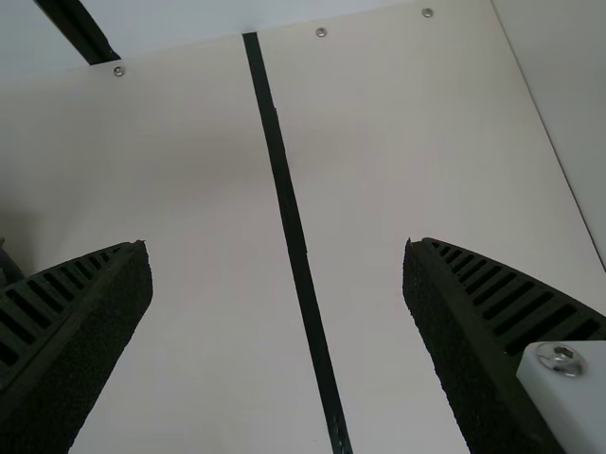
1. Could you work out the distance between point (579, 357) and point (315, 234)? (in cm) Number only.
34.2
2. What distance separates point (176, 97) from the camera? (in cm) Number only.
44.7
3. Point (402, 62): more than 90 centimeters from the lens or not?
No
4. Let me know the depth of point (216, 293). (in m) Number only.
0.386
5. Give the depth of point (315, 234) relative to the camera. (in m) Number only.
0.401
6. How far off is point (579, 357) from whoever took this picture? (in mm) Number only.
61
